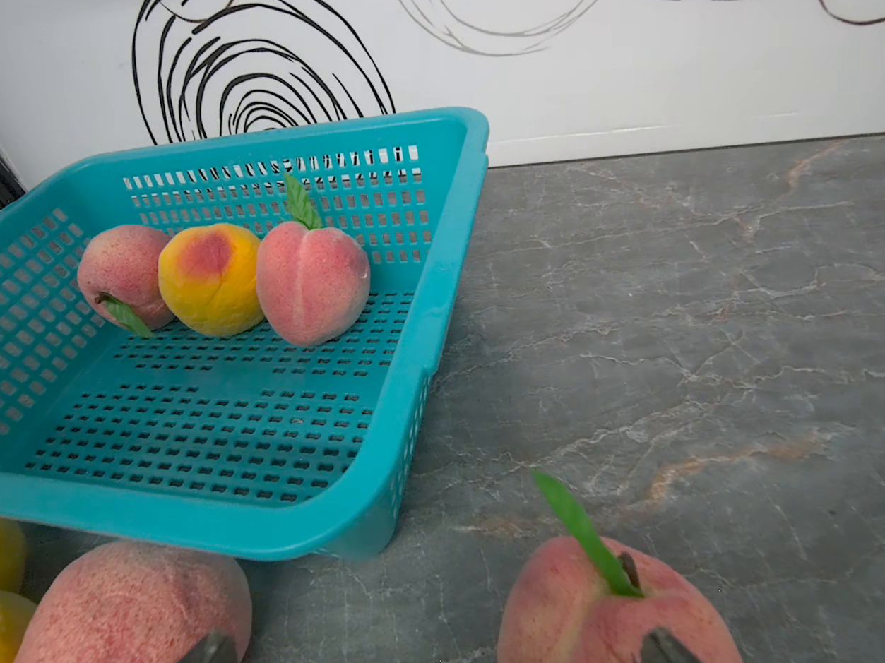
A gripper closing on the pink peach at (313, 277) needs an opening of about 6.7 cm.
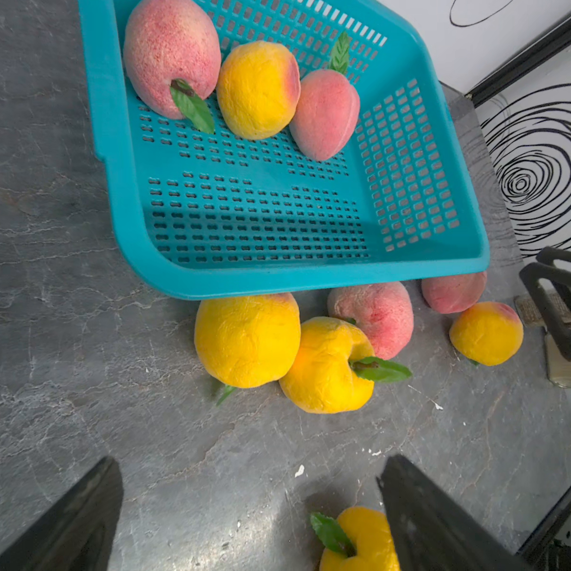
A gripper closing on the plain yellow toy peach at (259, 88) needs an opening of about 7.1 cm.
